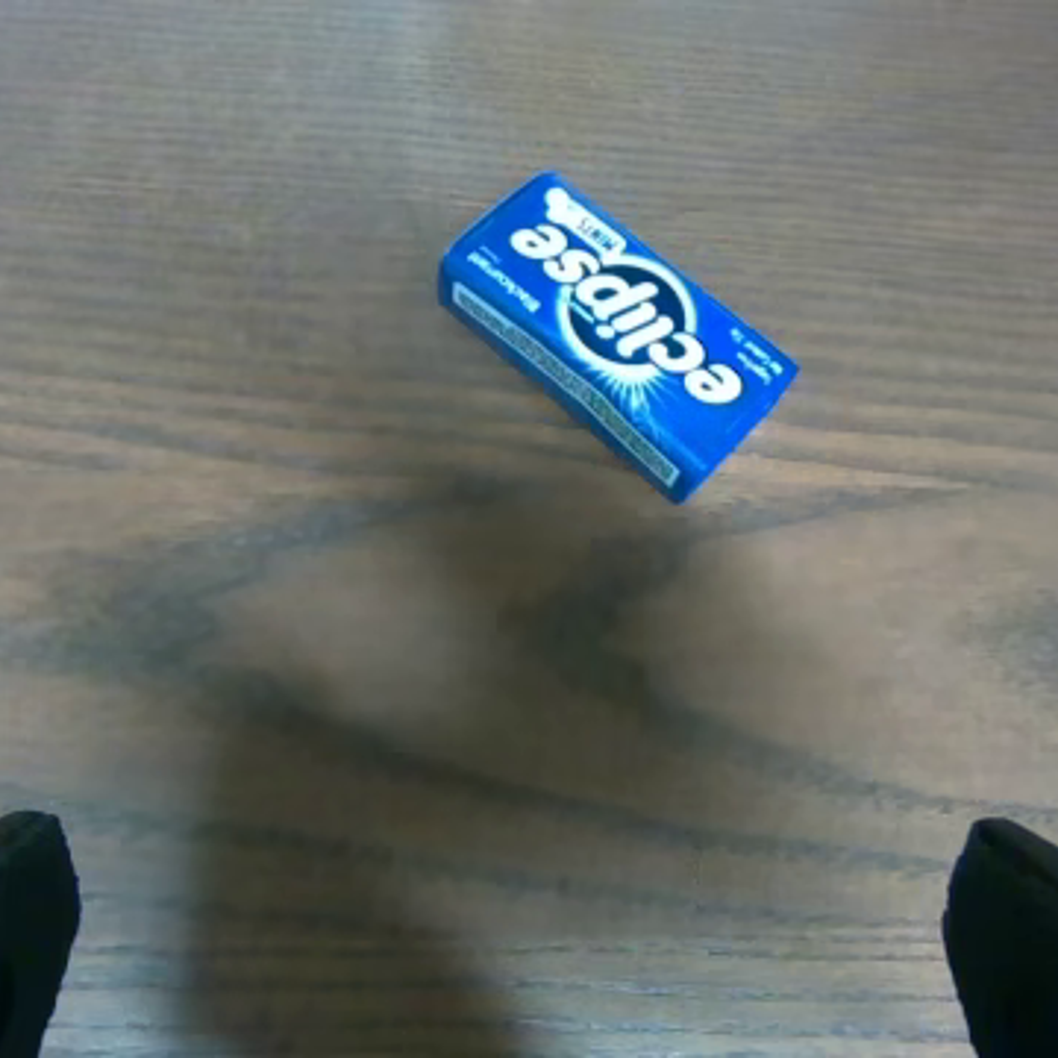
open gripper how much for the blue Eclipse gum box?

0.039 m

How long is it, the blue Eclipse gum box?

0.077 m

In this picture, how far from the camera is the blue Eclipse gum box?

0.209 m

